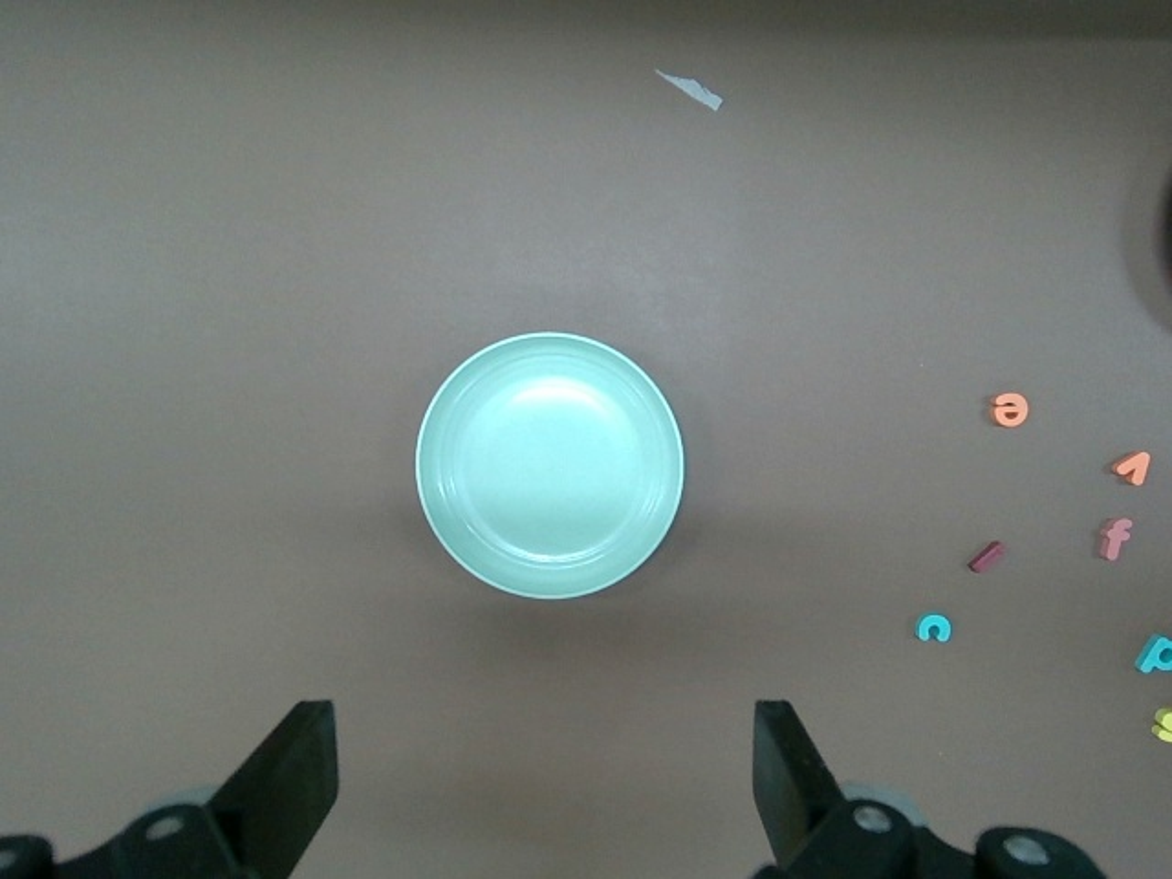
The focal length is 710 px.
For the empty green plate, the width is 19.8 cm.
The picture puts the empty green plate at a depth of 54.0 cm.
